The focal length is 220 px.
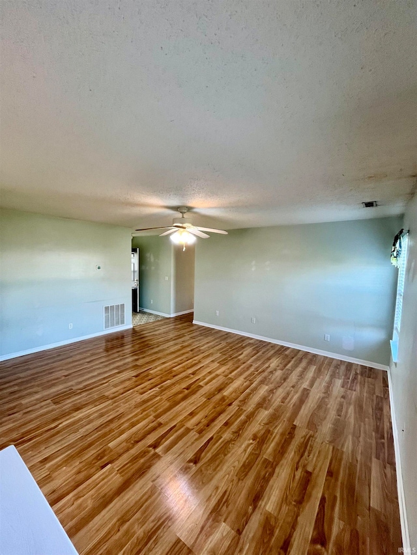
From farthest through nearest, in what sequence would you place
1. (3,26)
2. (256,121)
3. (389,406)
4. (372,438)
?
1. (389,406)
2. (372,438)
3. (256,121)
4. (3,26)

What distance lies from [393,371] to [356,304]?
4.06ft

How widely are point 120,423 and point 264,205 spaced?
10.4 feet

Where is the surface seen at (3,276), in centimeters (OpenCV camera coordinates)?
(-343, -2, 360)

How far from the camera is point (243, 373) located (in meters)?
3.50

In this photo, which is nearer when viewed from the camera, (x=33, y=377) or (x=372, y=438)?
(x=372, y=438)

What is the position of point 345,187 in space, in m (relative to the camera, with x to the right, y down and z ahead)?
(1.43, -0.94, 2.24)

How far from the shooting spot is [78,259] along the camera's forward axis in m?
4.54

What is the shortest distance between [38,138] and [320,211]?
3.39 metres

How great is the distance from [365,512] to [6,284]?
17.2ft

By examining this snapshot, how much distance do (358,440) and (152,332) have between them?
4357 mm

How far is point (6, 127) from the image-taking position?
4.27ft

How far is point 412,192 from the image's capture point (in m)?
2.32

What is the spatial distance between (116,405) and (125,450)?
2.35 feet

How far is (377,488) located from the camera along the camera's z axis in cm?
173

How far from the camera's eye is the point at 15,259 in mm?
3713

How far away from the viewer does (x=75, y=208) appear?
133 inches

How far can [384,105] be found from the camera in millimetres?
1060

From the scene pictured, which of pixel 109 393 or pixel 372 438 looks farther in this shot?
pixel 109 393

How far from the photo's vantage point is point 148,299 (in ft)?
24.2

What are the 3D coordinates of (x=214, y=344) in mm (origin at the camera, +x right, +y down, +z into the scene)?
(121, 1465, 4699)

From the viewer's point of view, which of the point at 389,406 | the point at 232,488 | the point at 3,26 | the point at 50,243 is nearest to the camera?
the point at 3,26

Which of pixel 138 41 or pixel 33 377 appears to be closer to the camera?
pixel 138 41
